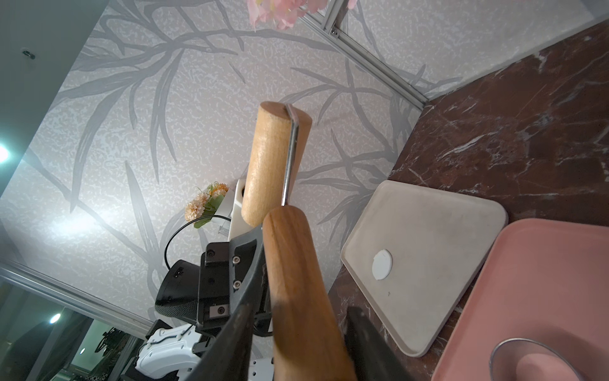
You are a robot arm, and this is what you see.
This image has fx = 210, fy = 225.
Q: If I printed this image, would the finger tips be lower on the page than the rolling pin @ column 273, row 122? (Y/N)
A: Y
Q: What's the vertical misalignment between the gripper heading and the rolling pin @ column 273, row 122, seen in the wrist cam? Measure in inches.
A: Up by 2.4 in
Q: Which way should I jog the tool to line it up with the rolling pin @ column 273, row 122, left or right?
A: Left
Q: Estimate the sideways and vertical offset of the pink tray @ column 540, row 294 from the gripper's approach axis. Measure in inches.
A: Right by 10.9 in and down by 4.7 in
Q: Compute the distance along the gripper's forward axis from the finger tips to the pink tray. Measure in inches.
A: Approx. 4.3 in
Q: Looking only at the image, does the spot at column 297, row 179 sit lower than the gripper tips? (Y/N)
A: N
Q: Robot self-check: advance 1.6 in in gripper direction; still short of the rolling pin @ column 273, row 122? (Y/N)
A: Y
